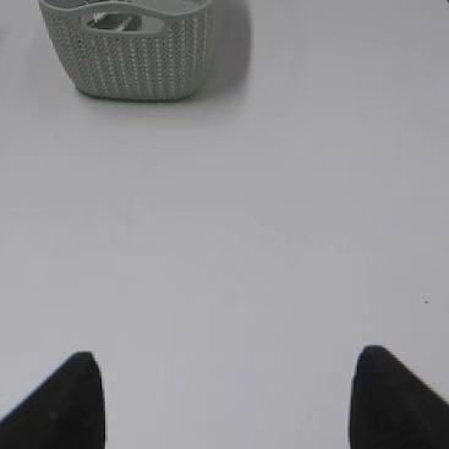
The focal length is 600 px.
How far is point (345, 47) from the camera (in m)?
0.578
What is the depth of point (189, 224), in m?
0.439
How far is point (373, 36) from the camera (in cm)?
58.8
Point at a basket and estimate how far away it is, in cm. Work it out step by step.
Position in the image: (137, 48)
Opposite edges: (55, 51), (213, 51)
Size in the image = 213 − 55 = 158 px
True size ≈ 12.8 cm
Distance from the camera = focal length × true size ÷ size in the image = 600 × 12.8 ÷ 158 = 48.6 cm
